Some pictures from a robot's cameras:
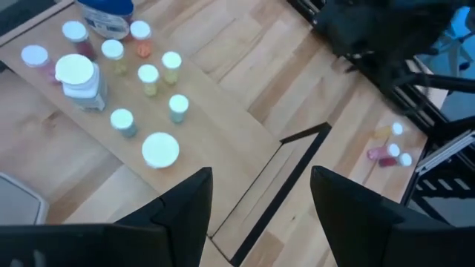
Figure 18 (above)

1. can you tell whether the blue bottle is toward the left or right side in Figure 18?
Left.
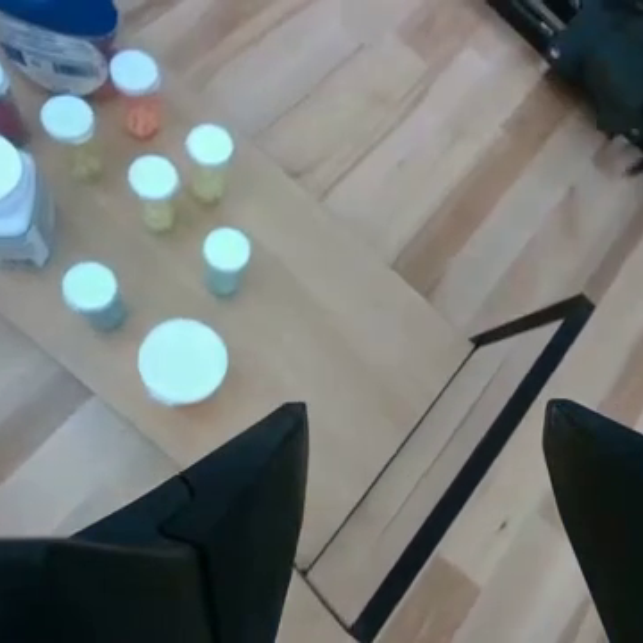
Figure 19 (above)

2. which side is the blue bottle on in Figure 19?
Left.
